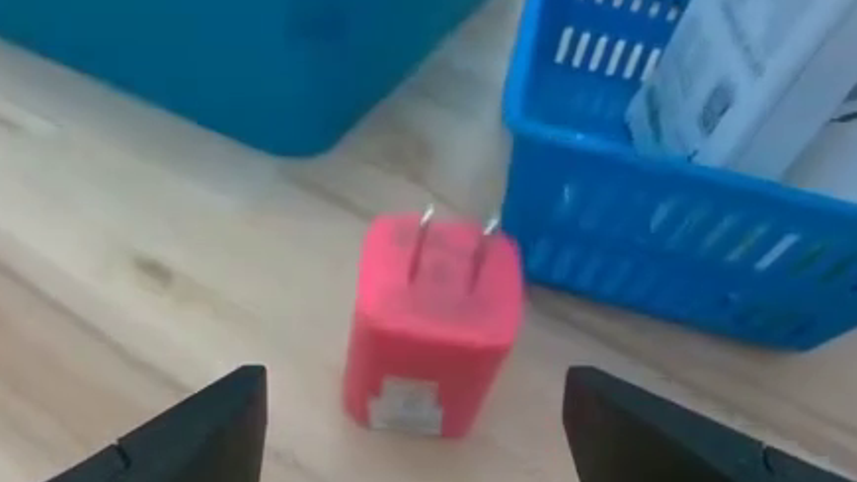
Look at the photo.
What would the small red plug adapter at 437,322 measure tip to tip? approx. 50 mm
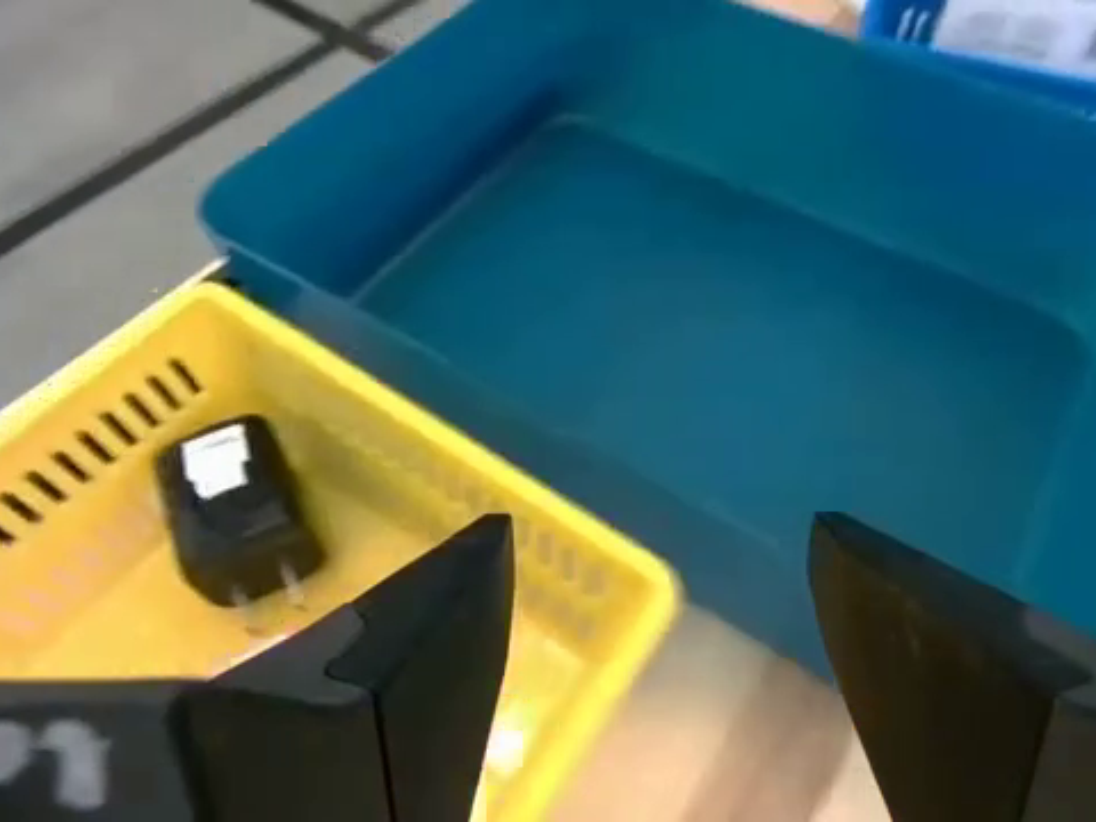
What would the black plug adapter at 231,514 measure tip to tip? approx. 46 mm
